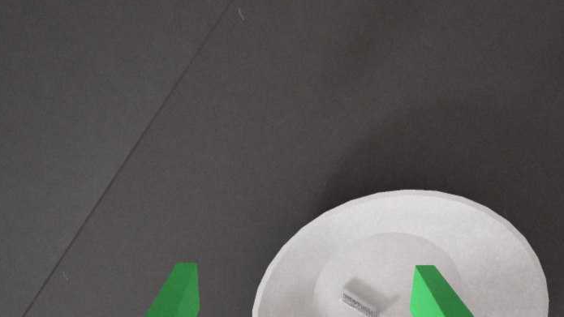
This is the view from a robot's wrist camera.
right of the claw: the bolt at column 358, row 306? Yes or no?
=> Yes
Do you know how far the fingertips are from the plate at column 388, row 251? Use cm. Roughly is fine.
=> Straight-line range from the fingertips to the plate at column 388, row 251: 7 cm.
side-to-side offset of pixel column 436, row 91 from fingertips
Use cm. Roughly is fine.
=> In the left-right direction, pixel column 436, row 91 is displaced from the claw by 7 cm to the right.
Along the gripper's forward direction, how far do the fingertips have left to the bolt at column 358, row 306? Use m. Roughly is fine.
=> Along the gripper's pointing direction, the bolt at column 358, row 306 lies ahead of the fingertips by 0.04 m.
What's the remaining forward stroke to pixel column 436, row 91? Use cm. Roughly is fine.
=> Only counting the approach direction, pixel column 436, row 91 is forward of the fingertip plane by 5 cm.
